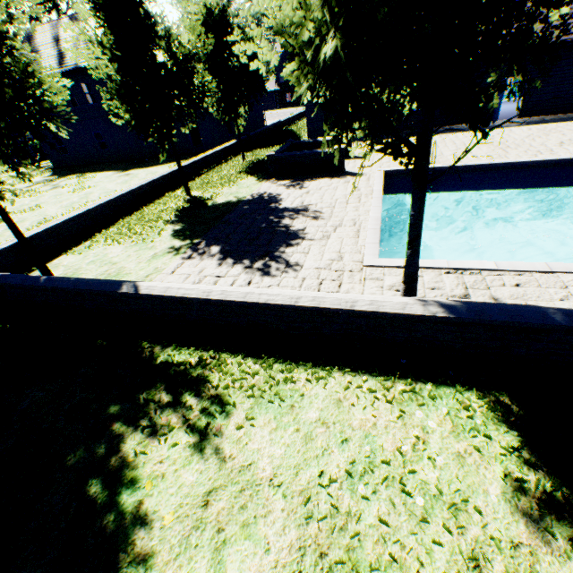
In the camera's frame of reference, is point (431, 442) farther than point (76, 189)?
No

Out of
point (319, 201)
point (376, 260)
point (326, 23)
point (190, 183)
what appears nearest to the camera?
point (326, 23)

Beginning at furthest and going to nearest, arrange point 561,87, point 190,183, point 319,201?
point 561,87, point 190,183, point 319,201

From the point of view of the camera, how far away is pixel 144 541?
281 cm

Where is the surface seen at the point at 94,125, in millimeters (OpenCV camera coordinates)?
(-17198, -14392, 25656)

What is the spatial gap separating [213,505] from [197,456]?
59cm

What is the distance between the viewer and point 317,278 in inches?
242

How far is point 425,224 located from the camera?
13.0 meters

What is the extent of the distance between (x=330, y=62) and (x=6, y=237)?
14.6 metres

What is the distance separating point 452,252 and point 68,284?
11.7 meters

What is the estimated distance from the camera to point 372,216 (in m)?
8.38

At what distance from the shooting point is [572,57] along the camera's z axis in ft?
50.7

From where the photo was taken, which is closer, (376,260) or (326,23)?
(326,23)

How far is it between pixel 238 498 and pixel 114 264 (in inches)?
289

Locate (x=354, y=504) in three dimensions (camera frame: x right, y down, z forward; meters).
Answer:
(0.67, 2.15, 2.82)

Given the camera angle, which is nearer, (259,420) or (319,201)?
(259,420)

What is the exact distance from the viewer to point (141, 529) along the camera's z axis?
2891mm

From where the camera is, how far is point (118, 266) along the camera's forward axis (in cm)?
802

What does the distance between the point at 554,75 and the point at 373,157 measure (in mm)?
11891

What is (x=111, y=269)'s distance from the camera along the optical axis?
789cm

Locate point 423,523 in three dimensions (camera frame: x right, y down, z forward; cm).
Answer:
(126, 218, 264)

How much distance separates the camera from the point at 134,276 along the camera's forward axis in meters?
7.41

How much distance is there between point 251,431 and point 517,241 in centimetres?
1165
